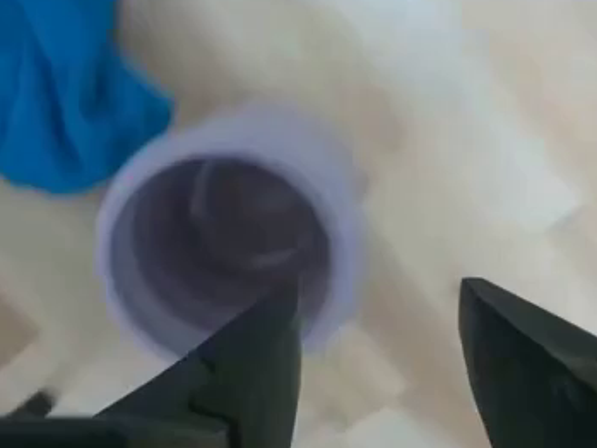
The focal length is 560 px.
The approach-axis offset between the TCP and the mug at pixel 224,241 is 0.134 m.
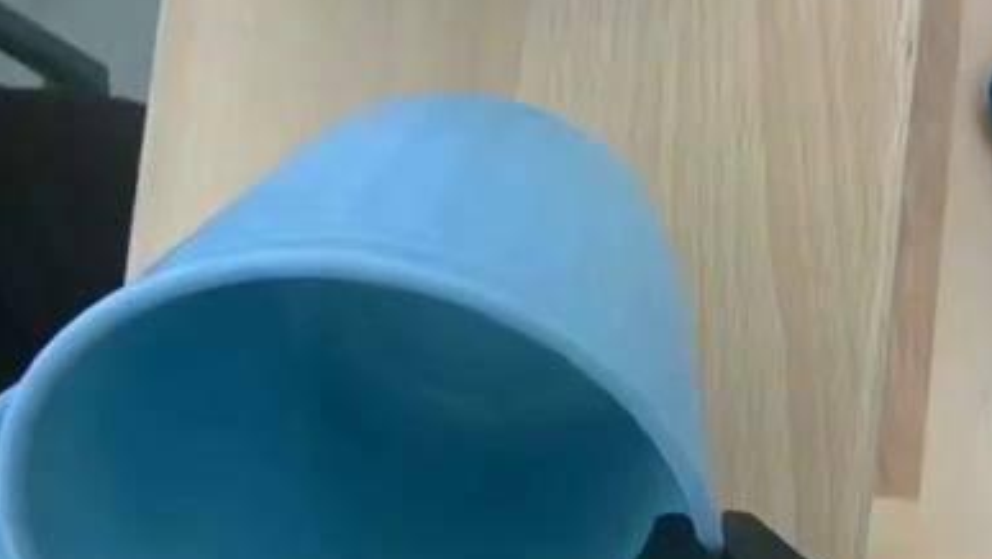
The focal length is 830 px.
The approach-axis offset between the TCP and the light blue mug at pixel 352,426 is 0.058 m.
